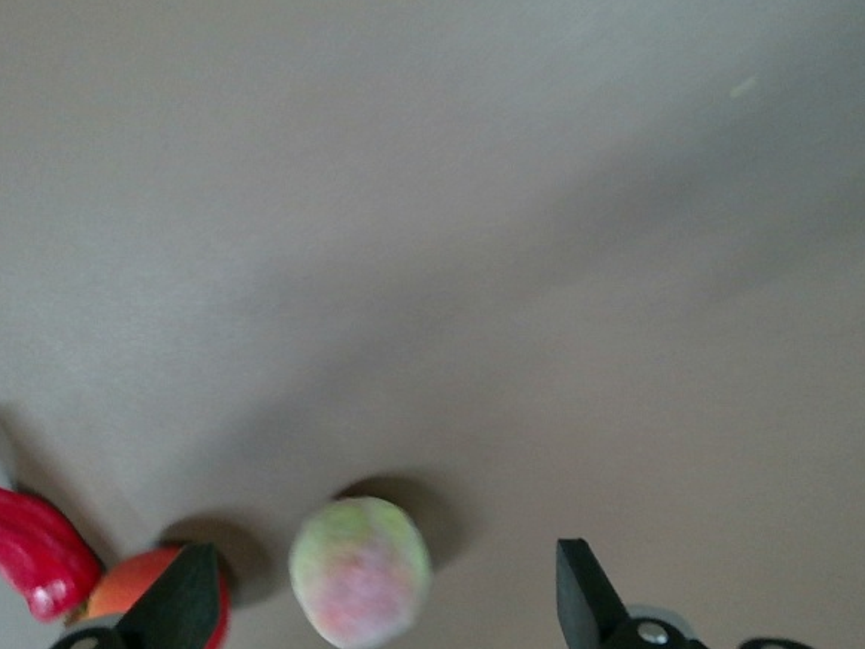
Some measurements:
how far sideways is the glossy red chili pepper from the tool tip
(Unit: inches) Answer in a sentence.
The lateral offset of the glossy red chili pepper from the gripper fingertips is 8.9 in to the left.
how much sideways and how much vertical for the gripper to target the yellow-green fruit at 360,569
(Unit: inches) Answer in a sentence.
The gripper is lined up with the yellow-green fruit at 360,569 once it moves 0.8 in to the left and 2.7 in down.
